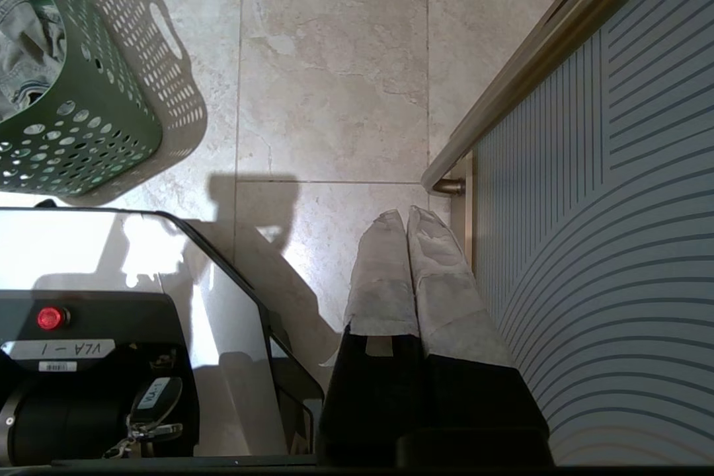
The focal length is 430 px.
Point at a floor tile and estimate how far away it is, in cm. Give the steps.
Pixel: (334, 51)
Opposite edges: (240, 91), (426, 91)
Apparent span = 426 - 240 = 186 px
Physical span ≈ 32.1 cm
Depth = focal length · physical span / apparent span = 430 · 32.1 / 186 = 74.2 cm
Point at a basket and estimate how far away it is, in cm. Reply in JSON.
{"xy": [87, 131], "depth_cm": 51.5}
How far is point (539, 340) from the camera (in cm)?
40.4
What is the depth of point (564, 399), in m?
0.355
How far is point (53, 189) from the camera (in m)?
0.607
